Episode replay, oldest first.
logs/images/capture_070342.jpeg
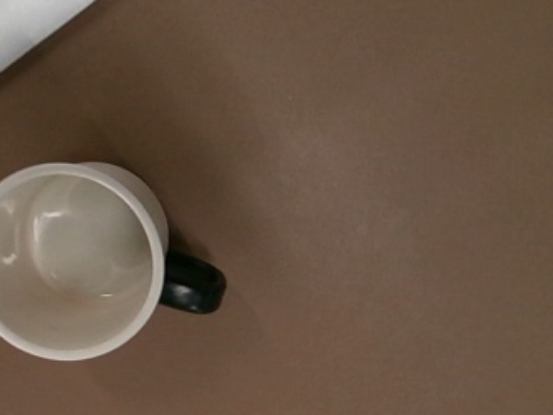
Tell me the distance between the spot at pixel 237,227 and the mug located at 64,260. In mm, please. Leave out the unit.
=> 106
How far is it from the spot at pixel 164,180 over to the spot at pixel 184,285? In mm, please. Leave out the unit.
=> 83
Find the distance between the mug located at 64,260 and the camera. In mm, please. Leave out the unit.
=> 369
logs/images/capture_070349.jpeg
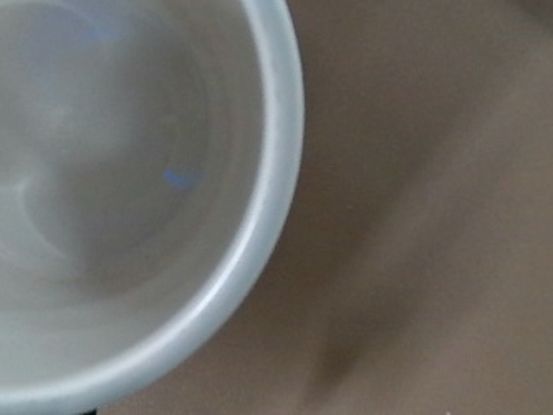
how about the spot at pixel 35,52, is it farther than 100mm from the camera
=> yep
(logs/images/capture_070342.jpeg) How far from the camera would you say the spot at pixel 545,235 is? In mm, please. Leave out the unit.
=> 394
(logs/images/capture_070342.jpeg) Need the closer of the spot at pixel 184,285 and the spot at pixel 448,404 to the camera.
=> spot at pixel 184,285
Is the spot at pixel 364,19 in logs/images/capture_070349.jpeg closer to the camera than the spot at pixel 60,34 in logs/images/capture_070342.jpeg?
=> yep
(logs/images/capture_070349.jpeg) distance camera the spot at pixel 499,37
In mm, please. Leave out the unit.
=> 190
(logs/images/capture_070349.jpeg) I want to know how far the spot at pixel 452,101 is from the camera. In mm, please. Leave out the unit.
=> 190
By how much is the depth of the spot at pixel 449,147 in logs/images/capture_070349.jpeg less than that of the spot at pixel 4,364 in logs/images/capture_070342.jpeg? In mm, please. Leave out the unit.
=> 183
